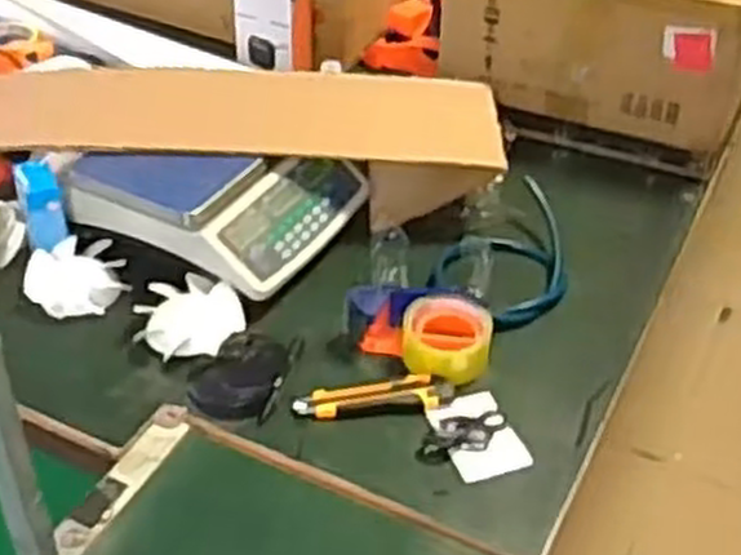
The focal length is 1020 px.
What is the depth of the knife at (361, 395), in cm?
102.0
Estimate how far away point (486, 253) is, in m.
1.156
